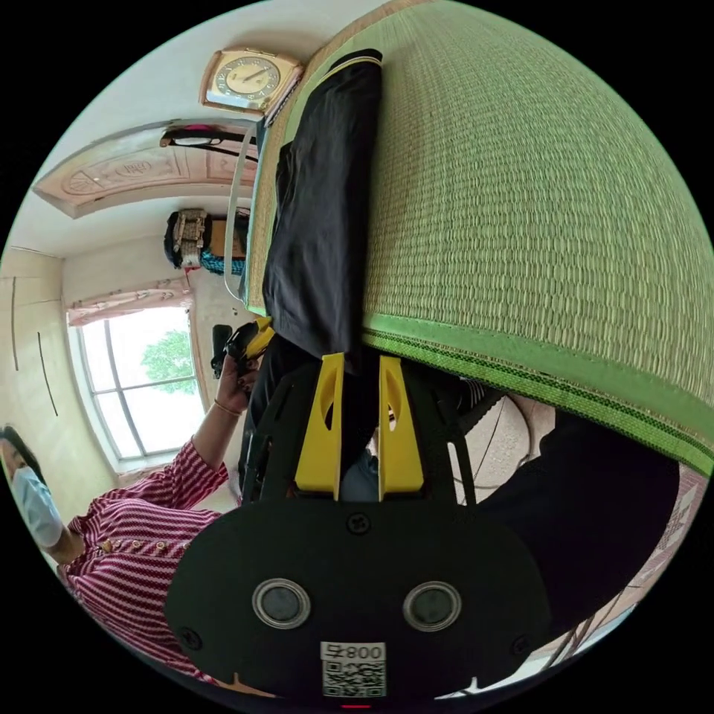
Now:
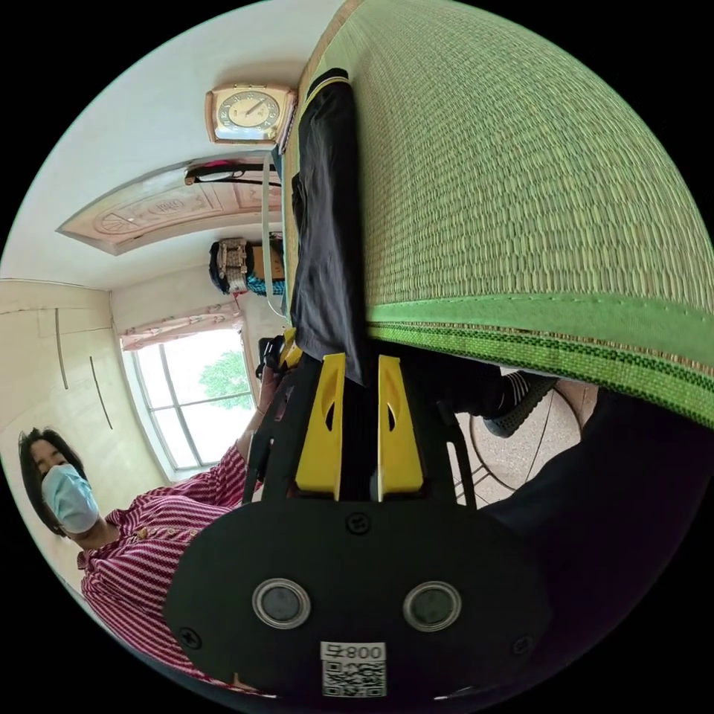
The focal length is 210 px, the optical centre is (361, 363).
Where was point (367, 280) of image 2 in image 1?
[370, 284]
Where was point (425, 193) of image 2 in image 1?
[464, 215]
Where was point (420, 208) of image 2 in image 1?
[456, 229]
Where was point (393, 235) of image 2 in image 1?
[414, 245]
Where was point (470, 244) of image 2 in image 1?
[510, 284]
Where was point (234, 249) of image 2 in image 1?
[193, 221]
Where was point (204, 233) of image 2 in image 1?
[166, 200]
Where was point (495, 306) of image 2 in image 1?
[526, 348]
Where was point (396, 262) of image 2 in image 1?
[414, 275]
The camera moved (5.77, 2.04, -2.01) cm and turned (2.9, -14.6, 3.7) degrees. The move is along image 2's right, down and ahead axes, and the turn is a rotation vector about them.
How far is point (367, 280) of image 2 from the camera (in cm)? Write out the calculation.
Match in image 1: (370, 284)
Lens distortion: small
Without the rotation = (370, 284) rotated by (-2.9, 14.6, -3.7) degrees = (420, 291)
Shift in x = 420 - 367 = 53 px
Pixels from centre = 420 - 361 = 59 px
Depth = (focal length · move right - pixels from centre · move ahead) / shift = (210 · 5.77 - 59 · (-2.01)) / 53 = (1211.7 - (-118.59)) / 53 = 1330.29 / 53 = 25.1 cm
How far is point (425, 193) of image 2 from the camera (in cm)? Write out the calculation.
Match in image 1: (464, 215)
Lens distortion: too large to triangulate
Depth by eye ≈ 13.6 cm
